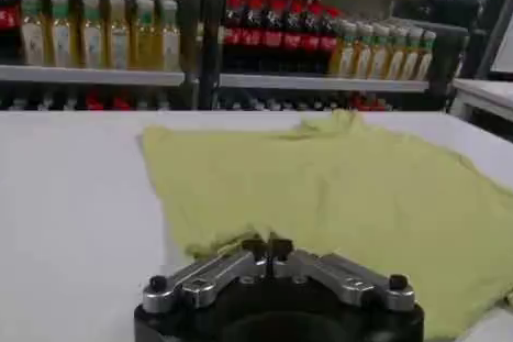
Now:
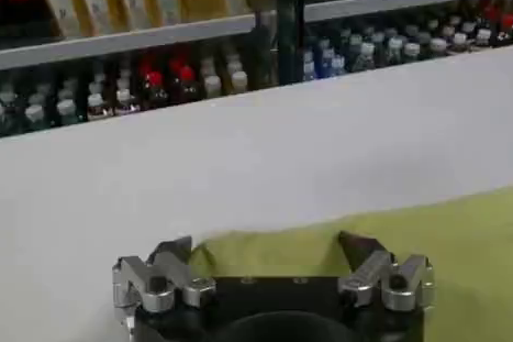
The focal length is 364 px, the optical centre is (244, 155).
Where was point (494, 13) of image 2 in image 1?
[361, 105]
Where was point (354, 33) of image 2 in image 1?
[259, 101]
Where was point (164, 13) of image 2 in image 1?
[114, 61]
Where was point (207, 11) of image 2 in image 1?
[148, 65]
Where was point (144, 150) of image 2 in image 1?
[99, 128]
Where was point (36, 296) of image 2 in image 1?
[39, 173]
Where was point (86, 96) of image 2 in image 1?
hidden
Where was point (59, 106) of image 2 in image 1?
hidden
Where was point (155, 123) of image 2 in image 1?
[106, 117]
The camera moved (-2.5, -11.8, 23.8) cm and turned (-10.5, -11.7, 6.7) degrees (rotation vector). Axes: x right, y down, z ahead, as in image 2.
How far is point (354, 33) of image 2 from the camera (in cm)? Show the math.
Same point in image 1: (259, 101)
Lens distortion: small
Without the rotation = (259, 101) rotated by (10.5, 11.7, -6.7) degrees = (327, 21)
Shift in x = 327 - 354 = -27 px
Pixels from centre = 327 - 244 = 83 px
Depth = (focal length · move right - pixels from centre · move ahead) / shift = (364 · (-2.5) - 83 · 23.8) / (-27) = (-910 - 1975.4) / (-27) = -2885.4 / (-27) = 106.9 cm
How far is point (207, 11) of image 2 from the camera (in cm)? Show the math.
Same point in image 1: (148, 65)
Lens distortion: small
Without the rotation = (148, 65) rotated by (10.5, 11.7, -6.7) degrees = (207, 3)
Shift in y = 3 - 11 = -8 px, too small to triangulate
Depth ≈ 83.0 cm
